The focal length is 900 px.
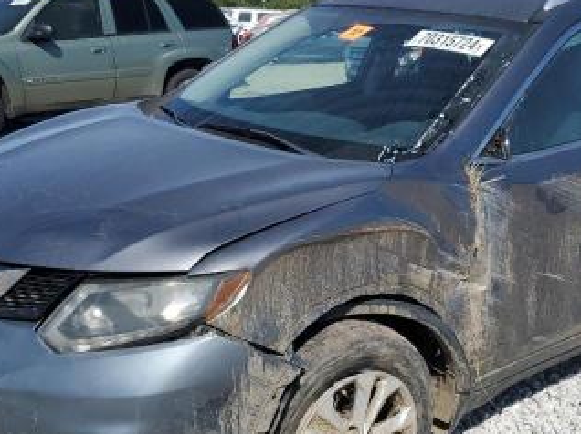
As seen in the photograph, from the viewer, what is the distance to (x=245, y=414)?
252cm

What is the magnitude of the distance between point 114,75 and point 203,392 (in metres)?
8.67

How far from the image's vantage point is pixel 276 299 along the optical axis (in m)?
2.56

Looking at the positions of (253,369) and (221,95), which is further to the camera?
(221,95)

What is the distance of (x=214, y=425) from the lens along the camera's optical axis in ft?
8.14

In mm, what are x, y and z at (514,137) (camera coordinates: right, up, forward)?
(806, 286, 3239)

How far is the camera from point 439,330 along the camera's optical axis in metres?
2.96

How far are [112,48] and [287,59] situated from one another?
6.93 m

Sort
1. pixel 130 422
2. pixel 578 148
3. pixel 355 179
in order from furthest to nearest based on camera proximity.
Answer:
pixel 578 148, pixel 355 179, pixel 130 422

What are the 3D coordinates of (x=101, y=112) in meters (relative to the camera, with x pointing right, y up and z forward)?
(-0.83, 0.46, 4.09)

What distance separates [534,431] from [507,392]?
0.34 meters

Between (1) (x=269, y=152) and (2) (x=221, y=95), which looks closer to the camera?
(1) (x=269, y=152)

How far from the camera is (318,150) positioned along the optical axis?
3.22 meters

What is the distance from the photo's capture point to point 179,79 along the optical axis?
36.2 feet

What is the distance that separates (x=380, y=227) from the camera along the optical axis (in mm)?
2801

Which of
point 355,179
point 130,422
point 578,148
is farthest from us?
point 578,148

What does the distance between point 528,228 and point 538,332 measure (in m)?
0.42

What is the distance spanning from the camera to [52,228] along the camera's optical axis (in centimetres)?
270

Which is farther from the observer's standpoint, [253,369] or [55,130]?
[55,130]

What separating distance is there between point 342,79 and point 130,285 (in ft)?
5.40

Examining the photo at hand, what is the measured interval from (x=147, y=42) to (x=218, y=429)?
350 inches

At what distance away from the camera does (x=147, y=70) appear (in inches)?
426

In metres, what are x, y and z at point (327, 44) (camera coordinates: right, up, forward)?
(0.17, 0.76, 4.05)
